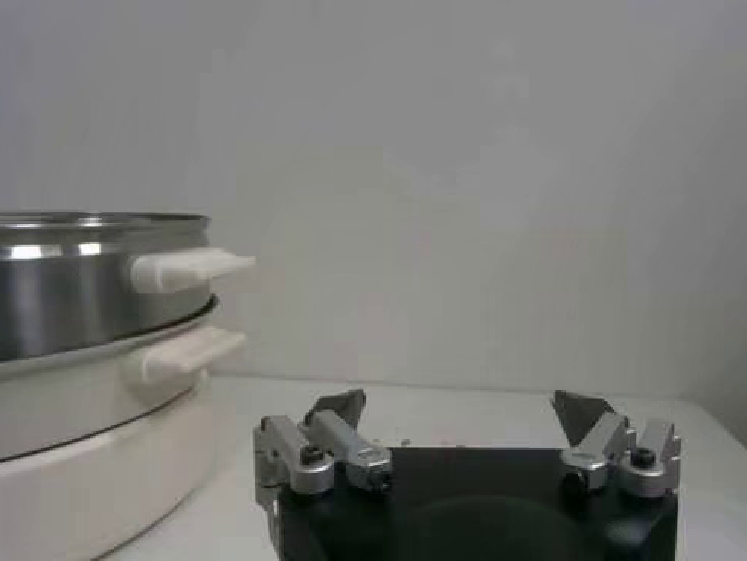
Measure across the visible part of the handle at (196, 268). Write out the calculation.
True span ≈ 9.2 cm
Edges: (130, 276), (254, 261)
Span in pixels = sqrt((254 - 130)^2 + (276 - 261)^2) = 125 px
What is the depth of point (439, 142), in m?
0.597
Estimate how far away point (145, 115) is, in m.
0.643
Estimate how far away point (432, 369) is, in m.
0.645
